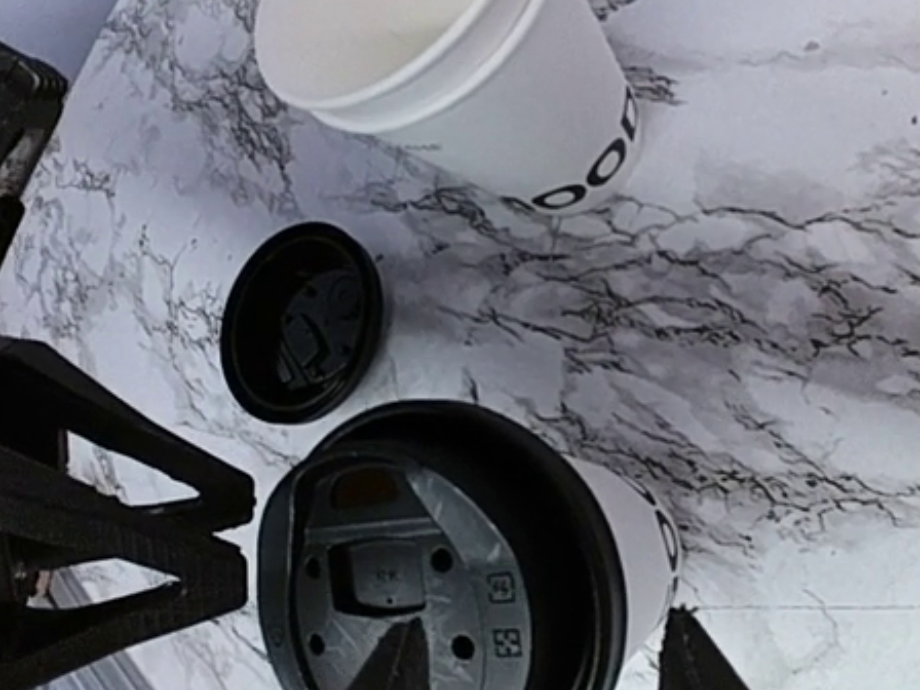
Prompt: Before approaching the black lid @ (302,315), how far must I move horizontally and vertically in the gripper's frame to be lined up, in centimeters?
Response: Move the gripper 10.7 cm to the left and 5.8 cm down.

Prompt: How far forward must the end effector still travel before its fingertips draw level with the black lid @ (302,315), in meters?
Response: Looks like 0.217 m.

